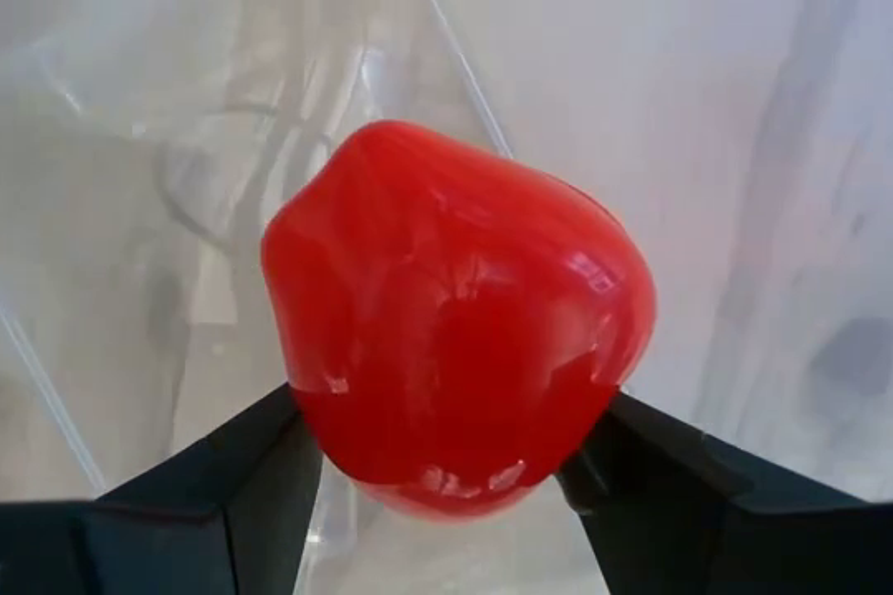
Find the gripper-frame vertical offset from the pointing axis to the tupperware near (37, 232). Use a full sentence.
For the arm to point straight at the tupperware near (37, 232), its up/down shift in gripper coordinates is 2.4 centimeters up.
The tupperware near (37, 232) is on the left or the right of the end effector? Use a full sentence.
Aligning the TCP with the tupperware near (37, 232) requires a shift to the left.
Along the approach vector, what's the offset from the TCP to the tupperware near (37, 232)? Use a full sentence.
Projected onto the approach axis, the distance from the fingertips to the tupperware near (37, 232) comes to 4.0 centimeters.
